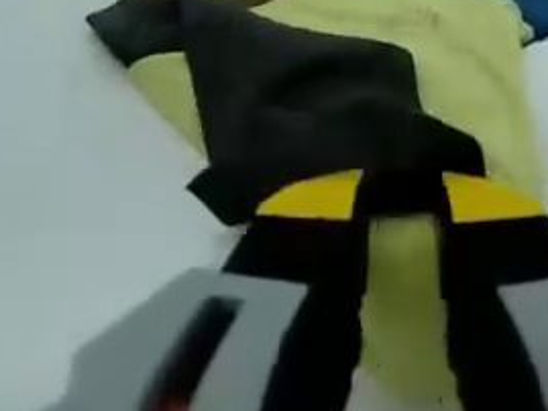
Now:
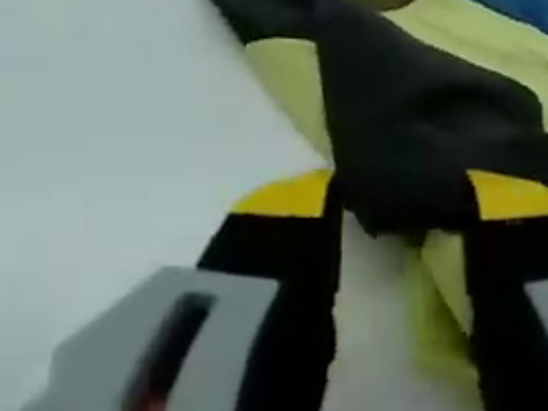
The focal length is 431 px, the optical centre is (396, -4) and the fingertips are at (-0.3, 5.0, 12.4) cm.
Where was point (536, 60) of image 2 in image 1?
[423, 16]
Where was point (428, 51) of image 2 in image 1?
[294, 35]
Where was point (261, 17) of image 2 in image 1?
[137, 40]
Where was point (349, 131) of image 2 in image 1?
[218, 129]
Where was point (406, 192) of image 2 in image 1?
[263, 179]
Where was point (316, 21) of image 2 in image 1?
[185, 31]
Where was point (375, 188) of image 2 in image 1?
[235, 180]
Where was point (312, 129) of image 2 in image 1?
[192, 134]
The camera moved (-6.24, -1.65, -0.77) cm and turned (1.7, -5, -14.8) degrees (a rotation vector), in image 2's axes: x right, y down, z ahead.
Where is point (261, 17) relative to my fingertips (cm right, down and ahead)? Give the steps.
Same point in image 1: (137, 40)
Lens distortion: too large to triangulate
Depth ≈ 26.5 cm
Right of the camera ≈ -8.6 cm
Down from the camera ≈ 1.4 cm
From the fingertips = (right, down, depth) − fingertips = (-8.6, 1.4, 26.5) − (-0.3, 5.0, 12.4) = (-8.3, -3.6, 14.1) cm
Between the fingers? no
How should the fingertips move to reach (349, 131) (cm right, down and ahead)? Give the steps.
Same point in image 1: (218, 129)
Lens distortion: too large to triangulate
Depth ≈ 20.3 cm
Right of the camera ≈ -2.3 cm
Down from the camera ≈ 6.6 cm
From the fingertips = (right, down, depth) − fingertips = (-2.3, 6.6, 20.3) − (-0.3, 5.0, 12.4) = (-2.0, 1.6, 7.9) cm
Between the fingers? no
